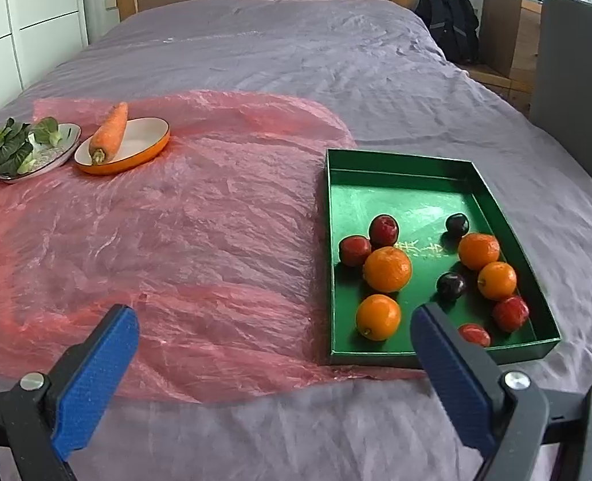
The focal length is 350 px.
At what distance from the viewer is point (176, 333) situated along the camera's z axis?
0.276m

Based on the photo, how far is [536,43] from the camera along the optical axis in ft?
3.953

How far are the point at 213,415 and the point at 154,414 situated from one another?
4.6 cm

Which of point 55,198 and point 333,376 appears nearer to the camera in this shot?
point 333,376

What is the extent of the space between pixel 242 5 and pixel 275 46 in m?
0.477

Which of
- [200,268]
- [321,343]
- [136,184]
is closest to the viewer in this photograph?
[321,343]

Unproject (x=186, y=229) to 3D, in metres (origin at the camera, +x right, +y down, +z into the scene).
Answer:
(-0.119, -0.011, 0.372)

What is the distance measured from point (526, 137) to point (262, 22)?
1055 millimetres

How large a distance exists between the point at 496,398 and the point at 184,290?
285mm

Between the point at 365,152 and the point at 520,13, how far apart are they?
1477mm

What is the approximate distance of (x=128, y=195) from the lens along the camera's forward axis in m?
0.421

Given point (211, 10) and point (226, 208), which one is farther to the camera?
point (211, 10)

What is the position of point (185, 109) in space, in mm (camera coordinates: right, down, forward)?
(-192, -227, 568)

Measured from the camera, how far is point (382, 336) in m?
0.275

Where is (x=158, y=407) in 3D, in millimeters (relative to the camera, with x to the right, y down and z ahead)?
(-101, 129, 233)

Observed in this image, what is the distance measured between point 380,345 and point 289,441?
0.111 m

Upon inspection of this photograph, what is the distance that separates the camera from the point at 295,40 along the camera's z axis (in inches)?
41.54

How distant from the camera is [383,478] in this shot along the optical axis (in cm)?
19.7

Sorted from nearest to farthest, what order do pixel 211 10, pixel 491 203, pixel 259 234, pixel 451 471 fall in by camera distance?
pixel 451 471, pixel 259 234, pixel 491 203, pixel 211 10

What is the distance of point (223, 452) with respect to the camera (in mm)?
213

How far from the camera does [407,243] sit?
37.9 cm

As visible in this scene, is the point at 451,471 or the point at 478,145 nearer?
the point at 451,471

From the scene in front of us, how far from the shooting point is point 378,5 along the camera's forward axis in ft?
4.246
